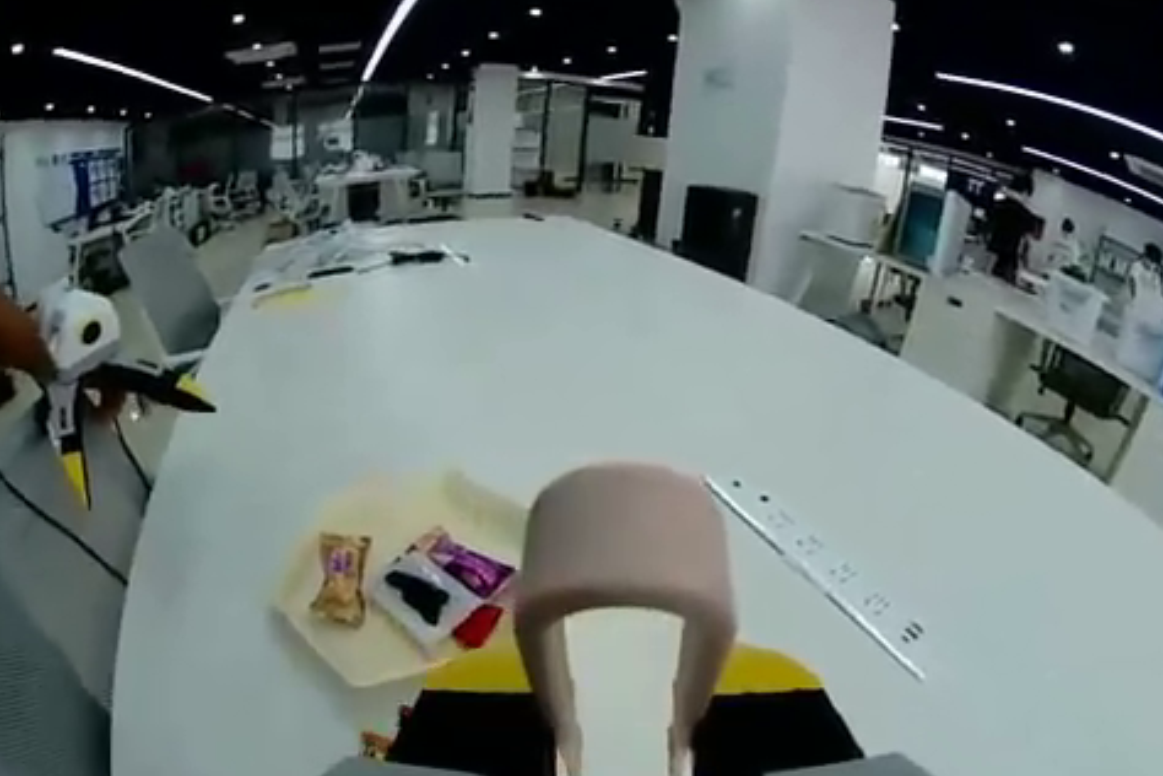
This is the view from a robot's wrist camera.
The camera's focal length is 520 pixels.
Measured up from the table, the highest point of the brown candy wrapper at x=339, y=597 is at 1.1 inches.
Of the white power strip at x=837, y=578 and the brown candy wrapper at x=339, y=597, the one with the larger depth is the white power strip.
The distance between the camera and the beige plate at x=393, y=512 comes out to 16.6 inches.
